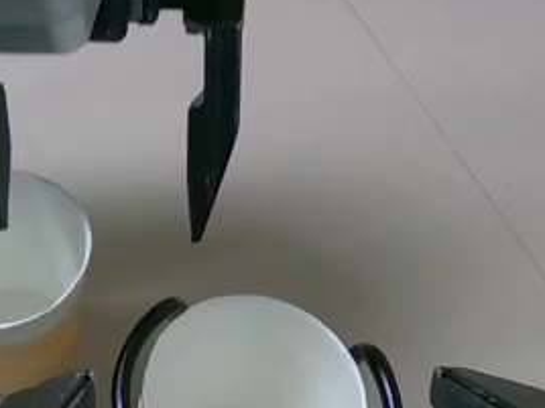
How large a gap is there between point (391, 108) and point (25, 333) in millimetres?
270

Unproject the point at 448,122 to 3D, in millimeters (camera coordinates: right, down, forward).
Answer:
(100, -45, 492)

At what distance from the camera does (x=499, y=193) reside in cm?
46.8

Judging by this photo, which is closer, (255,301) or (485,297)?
(255,301)

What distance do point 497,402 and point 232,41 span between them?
0.172 metres

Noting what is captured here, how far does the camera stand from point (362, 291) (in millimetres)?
413

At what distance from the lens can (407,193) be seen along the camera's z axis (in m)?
0.455

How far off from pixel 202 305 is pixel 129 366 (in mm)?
35

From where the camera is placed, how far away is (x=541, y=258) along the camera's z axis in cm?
44.9

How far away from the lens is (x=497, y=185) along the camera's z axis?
0.472 meters

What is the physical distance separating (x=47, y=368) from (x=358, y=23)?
300 mm

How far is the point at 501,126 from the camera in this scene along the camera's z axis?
0.499 m

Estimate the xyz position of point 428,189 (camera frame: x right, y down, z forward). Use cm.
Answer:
(8.4, -0.6, 46.0)

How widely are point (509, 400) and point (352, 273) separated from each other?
331 millimetres

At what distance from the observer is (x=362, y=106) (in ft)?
1.594

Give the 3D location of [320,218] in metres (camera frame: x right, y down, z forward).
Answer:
(0.024, 0.009, 0.434)

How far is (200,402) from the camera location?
1.067ft

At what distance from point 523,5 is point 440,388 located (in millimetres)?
506

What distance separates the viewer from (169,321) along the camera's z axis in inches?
10.70
